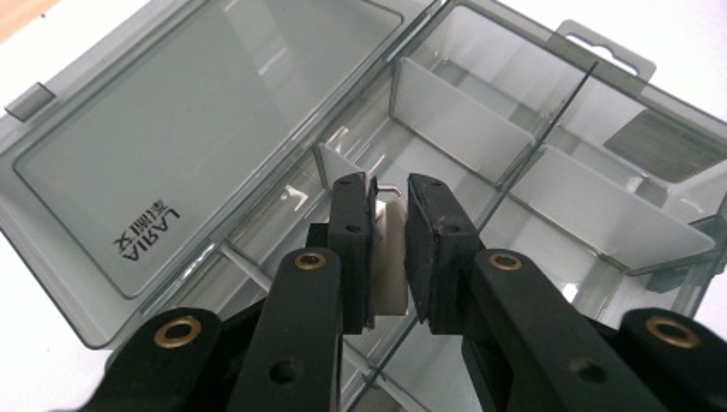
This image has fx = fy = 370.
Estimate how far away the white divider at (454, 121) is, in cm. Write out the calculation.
Physical size ~ 5.6 cm
Endpoints: (398, 85), (513, 160)
Size in pixels = sqrt((513 - 398)**2 + (160 - 85)**2) = 137 px
Distance from the camera = focal length * physical size / size in pixels = 370 * 5.6 / 137 = 15.1 cm
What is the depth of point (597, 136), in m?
0.171
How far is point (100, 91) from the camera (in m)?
0.184
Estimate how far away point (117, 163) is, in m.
0.171
